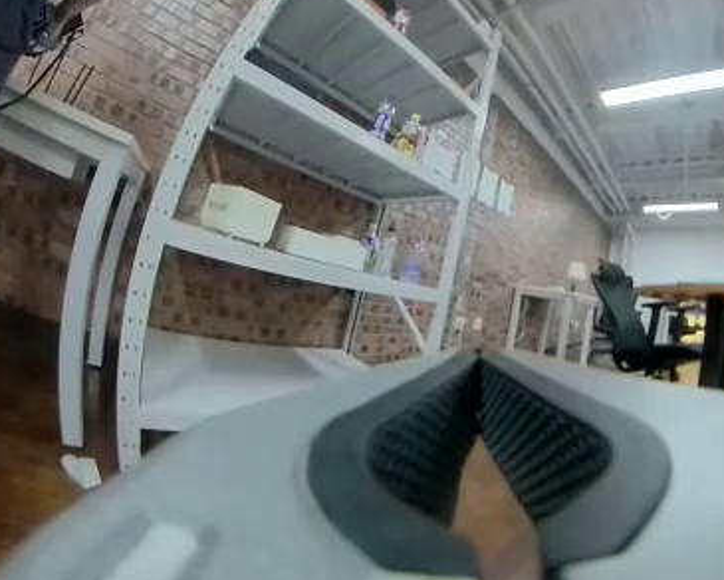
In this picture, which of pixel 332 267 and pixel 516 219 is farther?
pixel 516 219

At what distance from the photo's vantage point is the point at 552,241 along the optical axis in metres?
2.67

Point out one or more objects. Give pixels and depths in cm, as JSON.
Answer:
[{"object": "brick wall", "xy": [205, 18], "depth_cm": 93.6}, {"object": "office chair", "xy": [621, 306], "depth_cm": 142.9}]

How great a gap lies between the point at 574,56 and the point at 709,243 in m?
3.76

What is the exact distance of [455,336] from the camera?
202.8cm

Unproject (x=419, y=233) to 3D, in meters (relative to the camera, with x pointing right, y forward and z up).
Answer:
(0.340, 1.784, 0.337)

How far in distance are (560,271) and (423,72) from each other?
2870mm

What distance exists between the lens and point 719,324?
51.9cm

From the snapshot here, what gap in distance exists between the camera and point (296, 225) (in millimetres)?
1390

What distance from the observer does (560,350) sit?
1982 mm

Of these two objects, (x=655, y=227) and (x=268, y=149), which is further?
(x=655, y=227)

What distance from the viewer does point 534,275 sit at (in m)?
2.54

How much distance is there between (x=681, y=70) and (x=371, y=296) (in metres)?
3.15

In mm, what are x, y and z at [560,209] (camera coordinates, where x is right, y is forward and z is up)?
(2158, 2720, 811)

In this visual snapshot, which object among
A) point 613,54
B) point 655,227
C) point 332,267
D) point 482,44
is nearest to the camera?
point 332,267

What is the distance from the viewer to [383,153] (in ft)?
2.81

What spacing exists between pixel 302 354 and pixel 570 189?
335.5 cm

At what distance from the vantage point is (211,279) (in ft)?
4.08
